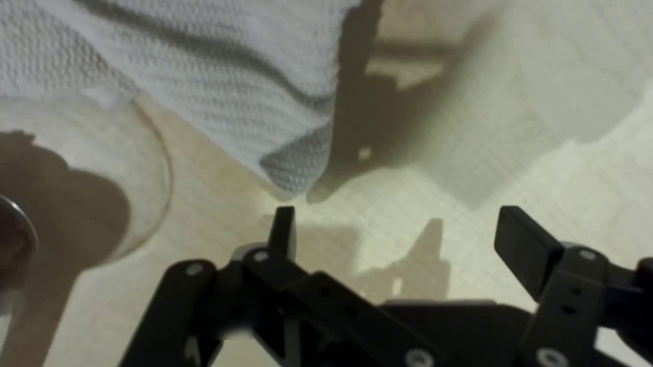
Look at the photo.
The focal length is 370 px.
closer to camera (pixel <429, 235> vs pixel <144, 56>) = pixel <144, 56>
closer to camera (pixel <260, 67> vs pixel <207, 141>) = pixel <260, 67>
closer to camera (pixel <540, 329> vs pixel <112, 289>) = pixel <540, 329>
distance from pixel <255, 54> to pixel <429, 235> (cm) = 14
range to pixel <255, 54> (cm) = 13
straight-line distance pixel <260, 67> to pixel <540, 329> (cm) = 11
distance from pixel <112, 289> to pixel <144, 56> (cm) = 12
